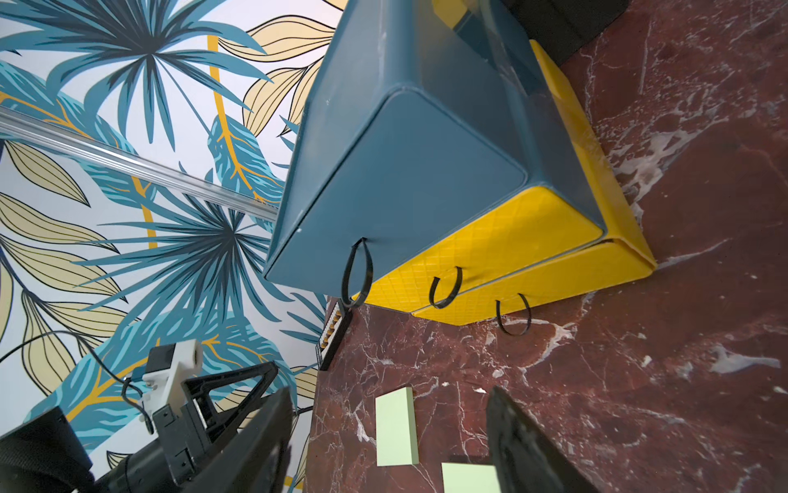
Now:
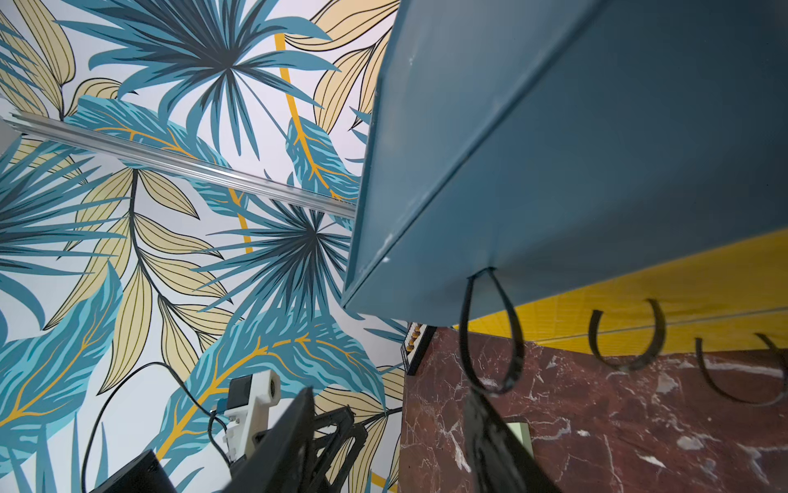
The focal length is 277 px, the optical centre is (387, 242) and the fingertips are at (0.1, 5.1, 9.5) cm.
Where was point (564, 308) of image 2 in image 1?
[417, 275]
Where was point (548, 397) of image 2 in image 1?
[426, 364]
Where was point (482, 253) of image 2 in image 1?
[359, 229]
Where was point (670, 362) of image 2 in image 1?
[492, 324]
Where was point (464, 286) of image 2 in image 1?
[350, 251]
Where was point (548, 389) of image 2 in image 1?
[426, 358]
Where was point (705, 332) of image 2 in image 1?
[497, 294]
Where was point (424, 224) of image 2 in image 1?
[325, 208]
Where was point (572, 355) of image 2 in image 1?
[442, 329]
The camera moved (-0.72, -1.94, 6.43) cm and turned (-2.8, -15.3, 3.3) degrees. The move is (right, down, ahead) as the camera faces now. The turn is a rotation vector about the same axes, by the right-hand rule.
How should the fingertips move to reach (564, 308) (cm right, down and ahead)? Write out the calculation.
Match in image 1: (417, 275)
Lens distortion: small
With the camera's turn undone = (417, 275) rotated by (2.8, 15.3, -3.3) degrees = (497, 259)
Parallax in x = 497 - 564 = -67 px
Pixels from centre = 497 - 387 = 110 px
Depth = (focal length × move right - pixels from centre × move ahead) / parallax = (277 × (-0.72) - 110 × 6.43) / (-67) = (-199.44 - 707.3) / (-67) = -906.74 / (-67) = 13.5 cm
Right of the camera ≈ 8.7 cm
Down from the camera ≈ 3.0 cm
Offset = (right, down, depth) - fingertips = (8.7, 3.0, 13.5) - (0.1, 5.1, 9.5) = (8.6, -2.1, 4.0) cm
Would closing now pinch that exact spot? no
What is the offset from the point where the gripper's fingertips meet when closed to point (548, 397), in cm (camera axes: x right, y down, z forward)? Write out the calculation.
Match in image 1: (426, 364)
Lens distortion: small
With the camera's turn undone = (426, 364) rotated by (2.8, 15.3, -3.3) degrees = (512, 352)
Parallax in y = 352 - 397 = -45 px
Pixels from centre = 352 - 242 = 110 px
Depth = (focal length × move down - pixels from centre × move ahead) / parallax = (277 × (-1.94) - 110 × 6.43) / (-45) = (-537.38 - 707.3) / (-45) = -1244.68 / (-45) = 27.7 cm
Right of the camera ≈ 16.2 cm
Down from the camera ≈ 14.5 cm
Offset = (right, down, depth) - fingertips = (16.2, 14.5, 27.7) - (0.1, 5.1, 9.5) = (16.1, 9.4, 18.2) cm
Would closing now pinch that exact spot? no
